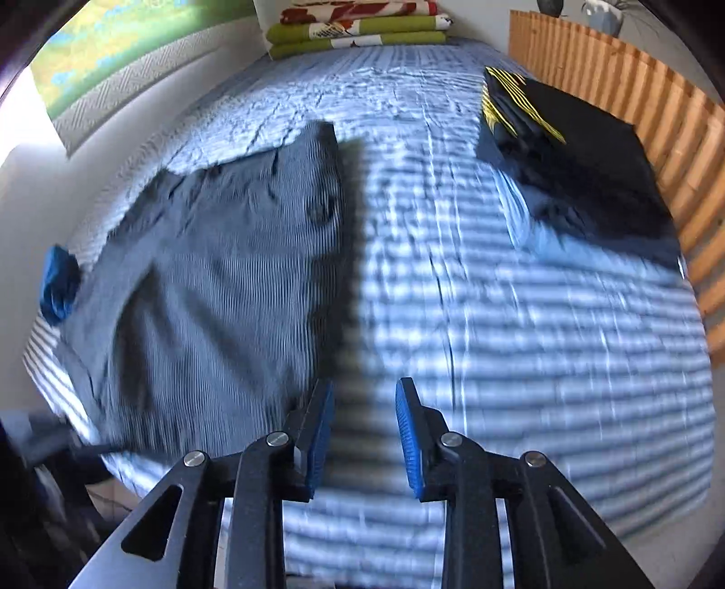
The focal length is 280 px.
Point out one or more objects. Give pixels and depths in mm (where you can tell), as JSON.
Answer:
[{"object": "blue cloth", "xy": [59, 285]}, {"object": "pants", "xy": [226, 290], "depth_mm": 232}, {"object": "wooden slatted footboard", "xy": [635, 104]}]

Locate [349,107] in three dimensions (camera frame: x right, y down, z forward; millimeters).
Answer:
(-20, -376, 395)

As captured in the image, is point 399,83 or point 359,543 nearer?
point 359,543

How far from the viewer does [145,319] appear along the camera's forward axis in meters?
0.233

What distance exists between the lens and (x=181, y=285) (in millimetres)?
244

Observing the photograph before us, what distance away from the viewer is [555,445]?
0.152 meters

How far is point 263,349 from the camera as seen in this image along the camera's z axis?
0.203m

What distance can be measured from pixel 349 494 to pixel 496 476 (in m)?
0.136

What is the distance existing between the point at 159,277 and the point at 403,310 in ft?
0.886

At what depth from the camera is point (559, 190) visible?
0.178 m

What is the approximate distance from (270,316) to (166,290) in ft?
0.459

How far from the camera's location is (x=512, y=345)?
189 millimetres

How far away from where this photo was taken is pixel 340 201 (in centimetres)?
25.6

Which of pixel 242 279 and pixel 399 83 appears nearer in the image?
pixel 242 279

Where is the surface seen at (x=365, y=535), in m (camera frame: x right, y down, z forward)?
(0.003, 0.147, 0.149)

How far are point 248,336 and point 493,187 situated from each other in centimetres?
28.8

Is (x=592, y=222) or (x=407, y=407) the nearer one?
(x=407, y=407)

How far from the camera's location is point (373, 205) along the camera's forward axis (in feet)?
0.881
